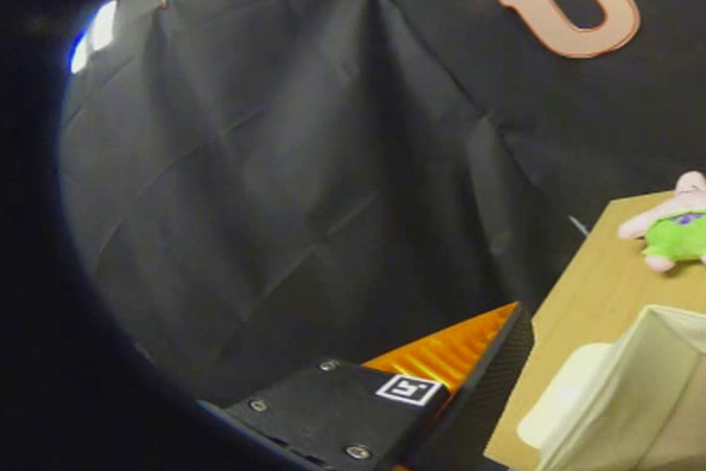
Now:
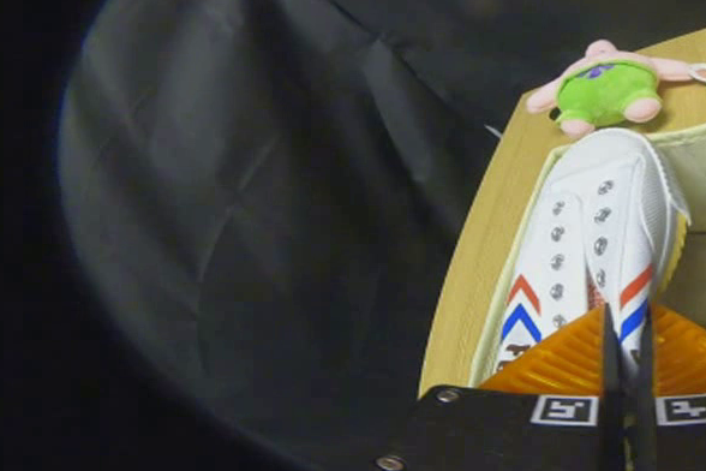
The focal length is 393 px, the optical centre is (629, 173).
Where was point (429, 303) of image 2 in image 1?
hidden
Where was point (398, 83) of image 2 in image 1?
[495, 159]
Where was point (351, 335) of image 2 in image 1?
hidden
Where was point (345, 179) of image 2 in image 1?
[427, 237]
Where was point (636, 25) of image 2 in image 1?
out of view
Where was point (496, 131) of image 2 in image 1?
[580, 226]
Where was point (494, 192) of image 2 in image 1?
[570, 293]
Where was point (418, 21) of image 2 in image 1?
[525, 107]
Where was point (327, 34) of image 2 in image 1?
[435, 97]
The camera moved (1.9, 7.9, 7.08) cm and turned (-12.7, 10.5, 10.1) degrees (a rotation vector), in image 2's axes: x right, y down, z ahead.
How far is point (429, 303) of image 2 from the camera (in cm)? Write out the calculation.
Match in image 1: hidden, so can't triangulate
Depth by eye ≈ 84.3 cm
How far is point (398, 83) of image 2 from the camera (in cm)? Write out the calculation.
Match in image 1: (495, 159)
Lens distortion: too large to triangulate
Depth by eye ≈ 84.1 cm
